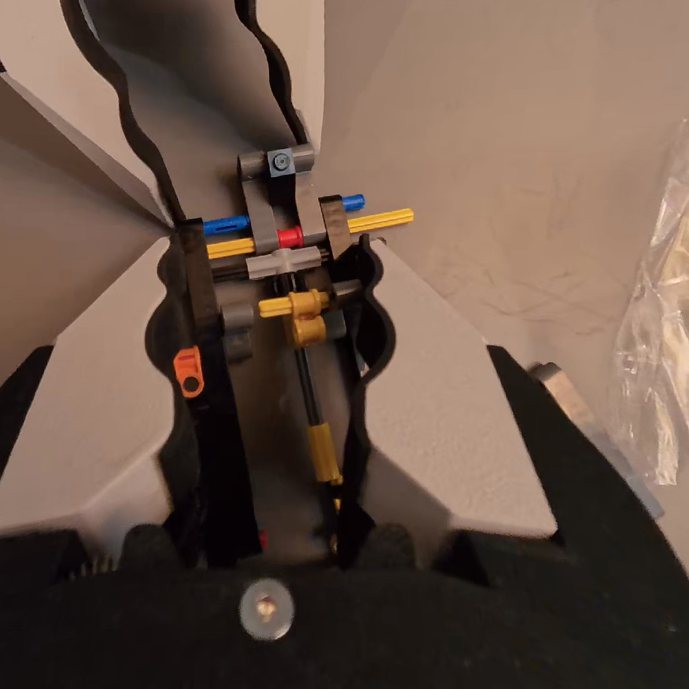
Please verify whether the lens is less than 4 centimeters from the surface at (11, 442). No.
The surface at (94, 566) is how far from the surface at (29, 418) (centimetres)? 2.5
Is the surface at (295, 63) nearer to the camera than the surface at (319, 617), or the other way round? surface at (319, 617)
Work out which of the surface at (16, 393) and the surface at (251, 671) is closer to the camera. surface at (251, 671)
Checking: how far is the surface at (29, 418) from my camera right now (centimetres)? 7.0
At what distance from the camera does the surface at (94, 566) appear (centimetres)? 6.5
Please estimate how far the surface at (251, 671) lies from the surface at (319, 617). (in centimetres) 0.8
